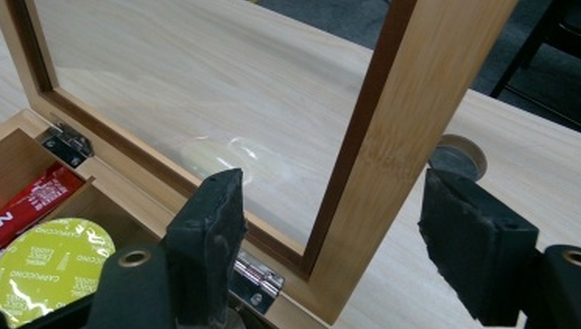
Which one is farther, camera-wise: the surface at (x=429, y=19) or the surface at (x=11, y=75)? -> That would be the surface at (x=11, y=75).
Which one is farther, camera-wise: the surface at (x=25, y=304) or the surface at (x=126, y=95)? -> That would be the surface at (x=126, y=95).
Which one is farther, camera-wise: the surface at (x=226, y=83) or the surface at (x=253, y=297)? -> That would be the surface at (x=226, y=83).
